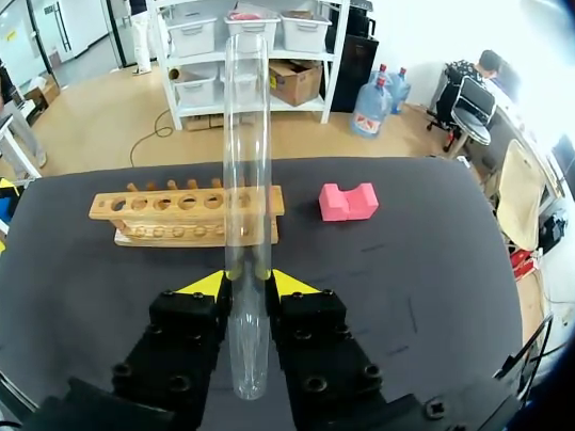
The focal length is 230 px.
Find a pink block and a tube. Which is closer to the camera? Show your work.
Pink block: pixel (355, 204), depth: about 31.2 cm
Tube: pixel (245, 92), depth: about 10.0 cm
Compare the depths: 10.0 < 31.2
Answer: tube
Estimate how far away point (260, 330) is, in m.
0.09
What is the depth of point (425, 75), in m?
1.63
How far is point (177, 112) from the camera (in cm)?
153.0
